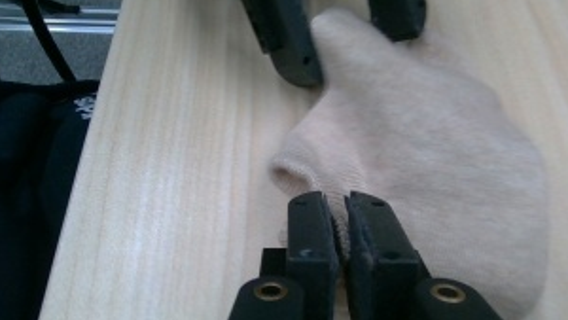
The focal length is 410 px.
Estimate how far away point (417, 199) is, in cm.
11.4
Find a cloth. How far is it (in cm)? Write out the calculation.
Position in the image: (406, 137)
Opposite edges: (314, 107), (545, 211)
Apparent size = sqrt((545 - 314)^2 + (211 - 107)^2) = 253 px
Real size ≈ 8.2 cm
Depth = focal length * real size / apparent size = 410 * 8.2 / 253 = 13.3 cm
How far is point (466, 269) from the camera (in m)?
0.100
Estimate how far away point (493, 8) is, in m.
0.194
